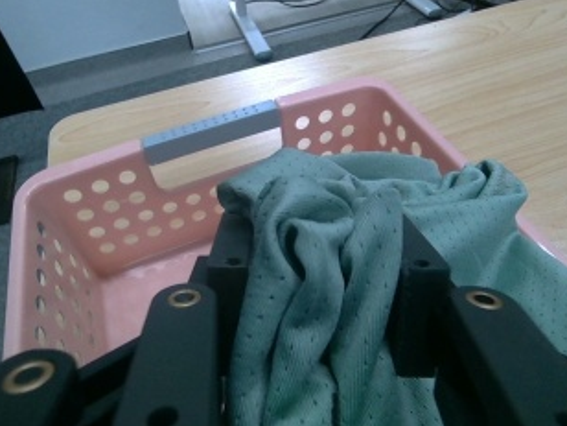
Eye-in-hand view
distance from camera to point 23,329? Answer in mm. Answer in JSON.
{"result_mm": 153}
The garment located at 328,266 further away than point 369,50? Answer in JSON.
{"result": false}
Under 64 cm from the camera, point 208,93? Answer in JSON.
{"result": true}
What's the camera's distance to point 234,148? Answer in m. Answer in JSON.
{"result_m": 0.331}
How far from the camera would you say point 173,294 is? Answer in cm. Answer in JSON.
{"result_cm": 7.1}
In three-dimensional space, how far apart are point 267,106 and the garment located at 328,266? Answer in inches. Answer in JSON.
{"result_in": 6.6}
